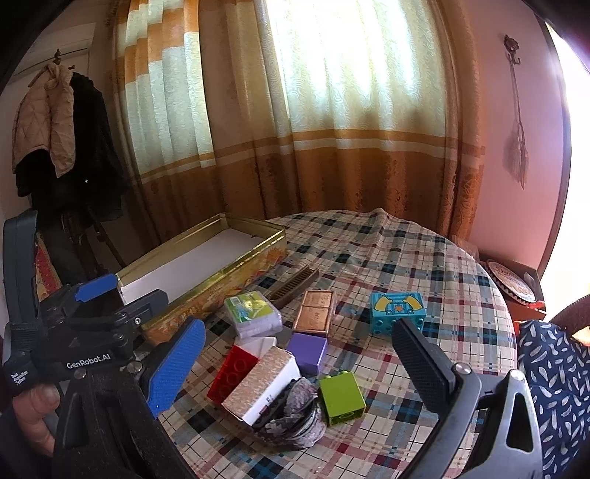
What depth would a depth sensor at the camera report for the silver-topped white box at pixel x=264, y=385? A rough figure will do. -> ~17 centimetres
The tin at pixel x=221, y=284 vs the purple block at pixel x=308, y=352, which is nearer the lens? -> The purple block
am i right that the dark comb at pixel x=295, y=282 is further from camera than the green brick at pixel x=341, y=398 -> Yes
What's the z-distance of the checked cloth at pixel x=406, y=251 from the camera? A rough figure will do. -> ~37 centimetres
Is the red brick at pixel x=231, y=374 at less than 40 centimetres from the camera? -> Yes
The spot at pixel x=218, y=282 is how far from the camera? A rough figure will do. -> ~29 centimetres
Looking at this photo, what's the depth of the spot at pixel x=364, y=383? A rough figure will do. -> ~19 centimetres
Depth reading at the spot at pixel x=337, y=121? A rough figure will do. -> ~61 centimetres
